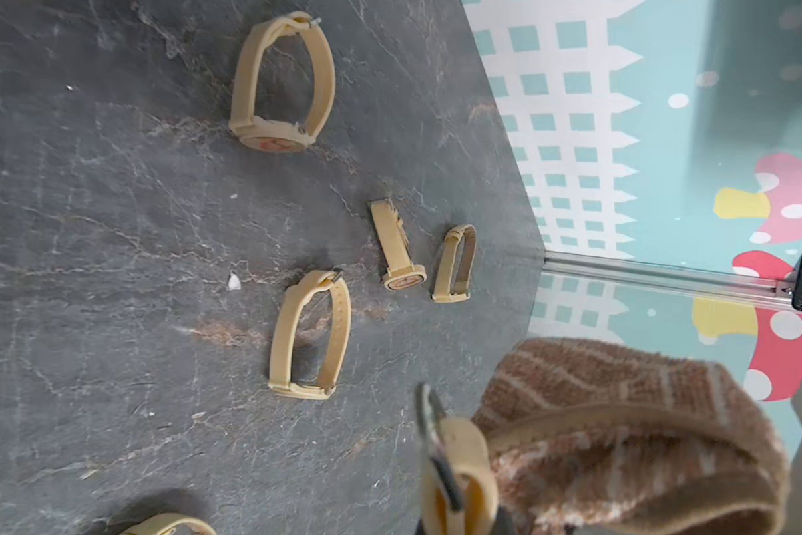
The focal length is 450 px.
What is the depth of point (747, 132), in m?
0.490
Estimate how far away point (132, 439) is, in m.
0.207
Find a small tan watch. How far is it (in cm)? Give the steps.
Position in the image: (322, 279)
Endpoints: (297, 397), (327, 271)
Apparent size = √((327 − 297)² + (397 − 271)²) = 130 px
Actual size ≈ 7.9 cm
Distance = focal length × actual size ÷ apparent size = 450 × 7.9 ÷ 130 = 27.3 cm
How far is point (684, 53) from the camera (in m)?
0.430
